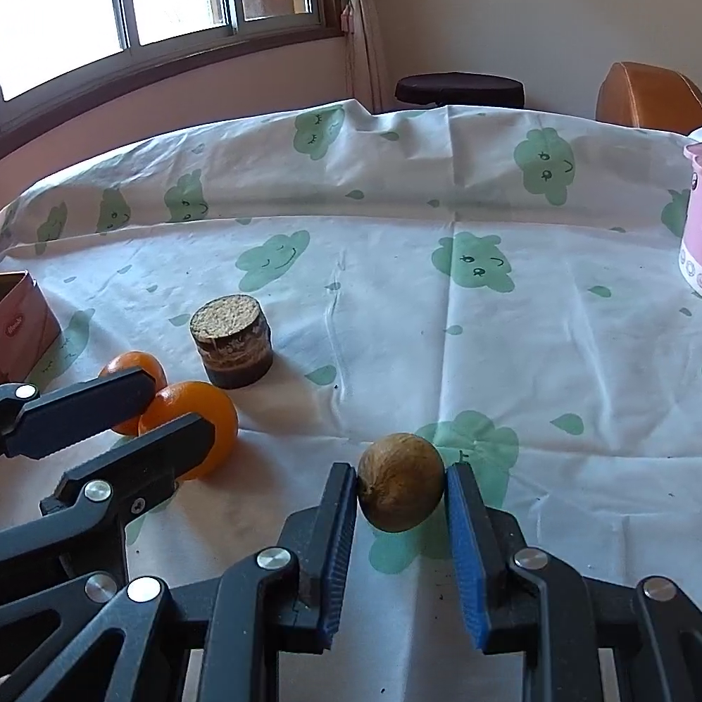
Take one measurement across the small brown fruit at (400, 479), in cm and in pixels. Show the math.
True size ≈ 2.8 cm
Endpoints: (400, 433), (402, 531)
Apparent size = √((402 − 400)² + (531 − 433)²) = 98 px
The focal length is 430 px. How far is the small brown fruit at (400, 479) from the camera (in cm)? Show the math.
Distance = focal length × true size / apparent size = 430 × 2.8 / 98 = 12.3 cm
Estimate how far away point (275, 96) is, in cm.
154.3
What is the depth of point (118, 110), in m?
0.963
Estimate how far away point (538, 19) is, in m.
1.568
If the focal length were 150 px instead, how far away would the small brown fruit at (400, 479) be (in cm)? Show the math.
Distance = focal length × true size / apparent size = 150 × 2.8 / 98 = 4.3 cm
